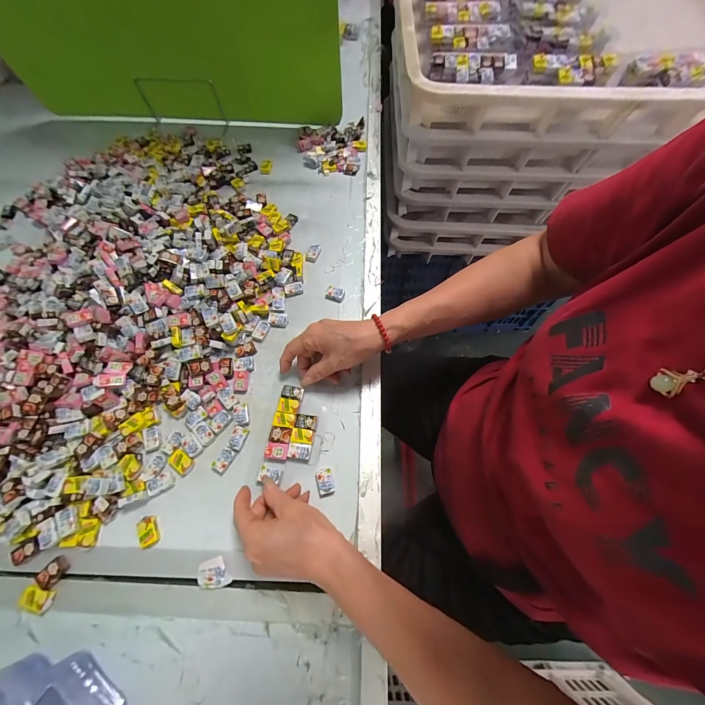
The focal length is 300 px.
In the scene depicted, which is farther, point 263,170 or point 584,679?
point 263,170

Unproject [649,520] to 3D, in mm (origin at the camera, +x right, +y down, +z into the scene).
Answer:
(157, 89, 159)

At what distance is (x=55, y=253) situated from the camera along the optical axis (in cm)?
42.5

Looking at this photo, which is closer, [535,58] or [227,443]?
[227,443]

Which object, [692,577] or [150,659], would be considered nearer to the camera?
[692,577]

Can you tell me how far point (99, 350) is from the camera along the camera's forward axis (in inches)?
14.41

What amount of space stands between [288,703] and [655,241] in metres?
0.469

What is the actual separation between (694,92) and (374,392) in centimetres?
62.5

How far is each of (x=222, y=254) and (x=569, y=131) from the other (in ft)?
1.913

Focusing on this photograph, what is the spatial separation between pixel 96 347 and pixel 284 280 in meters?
0.246

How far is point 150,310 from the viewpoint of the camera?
391mm

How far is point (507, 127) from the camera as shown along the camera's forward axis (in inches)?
18.97

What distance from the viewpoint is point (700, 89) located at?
42.7 centimetres

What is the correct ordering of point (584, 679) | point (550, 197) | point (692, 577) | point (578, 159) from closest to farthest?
point (692, 577) → point (584, 679) → point (578, 159) → point (550, 197)

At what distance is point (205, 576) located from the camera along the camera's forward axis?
0.296 m

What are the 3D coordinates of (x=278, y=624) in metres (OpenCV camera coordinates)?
(-0.072, 0.265, 0.293)

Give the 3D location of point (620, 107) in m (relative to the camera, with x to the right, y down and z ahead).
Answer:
(0.400, -0.366, 0.449)

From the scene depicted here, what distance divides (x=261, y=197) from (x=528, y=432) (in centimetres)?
52.4

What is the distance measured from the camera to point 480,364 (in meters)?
0.514

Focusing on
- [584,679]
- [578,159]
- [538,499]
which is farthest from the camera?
[578,159]

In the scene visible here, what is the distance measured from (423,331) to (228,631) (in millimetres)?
363

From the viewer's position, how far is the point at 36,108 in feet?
2.259

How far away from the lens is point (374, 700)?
0.901 feet
